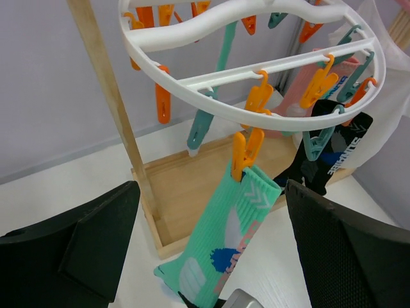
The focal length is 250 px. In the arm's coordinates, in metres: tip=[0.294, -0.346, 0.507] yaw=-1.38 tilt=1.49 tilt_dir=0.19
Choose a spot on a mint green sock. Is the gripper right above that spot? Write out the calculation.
Mint green sock: at (224, 244)
Spot straight below the gripper: (203, 255)
Error right in the picture ≈ 0.021 m
Error up in the picture ≈ 0.005 m
Picture right, in the arm's axes = (cos(yaw), sin(yaw)) = (cos(-1.38), sin(-1.38)) = (0.190, -0.982)
Picture up, in the arm's axes = (-sin(yaw), cos(yaw)) = (0.982, 0.190)
Move = error right · picture right + error up · picture up = 0.021 · (0.190, -0.982) + 0.005 · (0.982, 0.190) = (0.009, -0.020) m
Goal = tip + move = (0.294, -0.346) + (0.009, -0.020) = (0.303, -0.366) m
Distance to move = √(0.009² + (-0.020)²) = 0.022 m
Lined up (within 0.02 m)? 0.022 ≥ 0.02, so no
